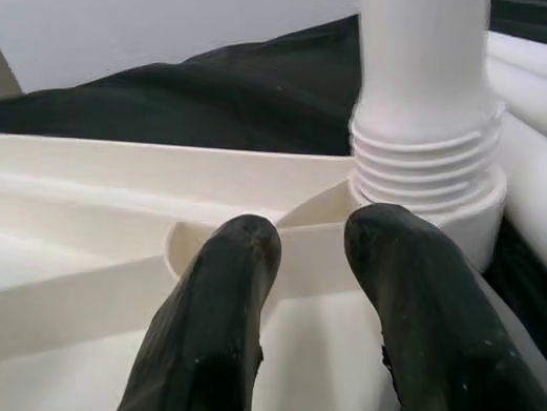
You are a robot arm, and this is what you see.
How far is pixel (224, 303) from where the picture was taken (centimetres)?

6 cm

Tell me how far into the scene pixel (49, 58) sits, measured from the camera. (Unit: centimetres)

51 cm

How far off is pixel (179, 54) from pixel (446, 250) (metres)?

0.51 m

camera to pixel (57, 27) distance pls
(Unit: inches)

19 in

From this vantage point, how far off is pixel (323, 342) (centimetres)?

13 cm

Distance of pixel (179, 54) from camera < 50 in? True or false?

true

